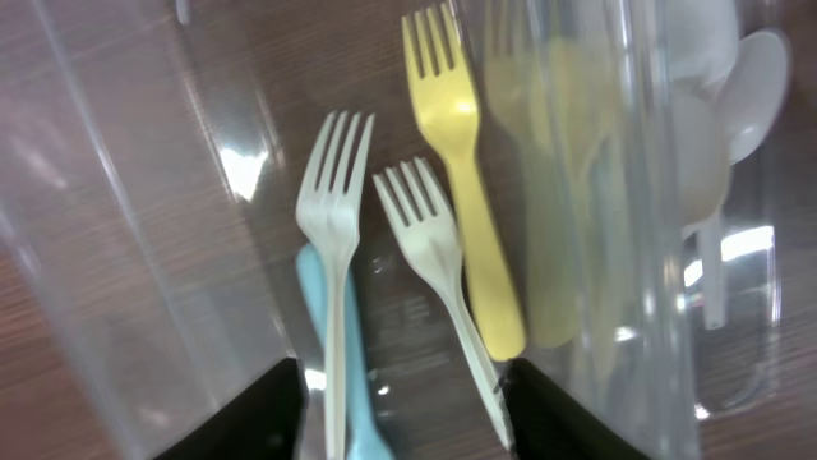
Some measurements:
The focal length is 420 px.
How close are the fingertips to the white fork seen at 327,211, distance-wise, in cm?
10.2

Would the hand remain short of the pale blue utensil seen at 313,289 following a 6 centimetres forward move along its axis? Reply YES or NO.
YES

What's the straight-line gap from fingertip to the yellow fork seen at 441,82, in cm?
12.2

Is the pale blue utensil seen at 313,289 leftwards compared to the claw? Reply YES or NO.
YES

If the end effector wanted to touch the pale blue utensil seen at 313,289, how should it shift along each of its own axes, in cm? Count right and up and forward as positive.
(-4.3, -3.5, 8.8)

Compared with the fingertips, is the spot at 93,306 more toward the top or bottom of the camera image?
top

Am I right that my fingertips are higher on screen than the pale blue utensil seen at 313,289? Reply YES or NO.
NO

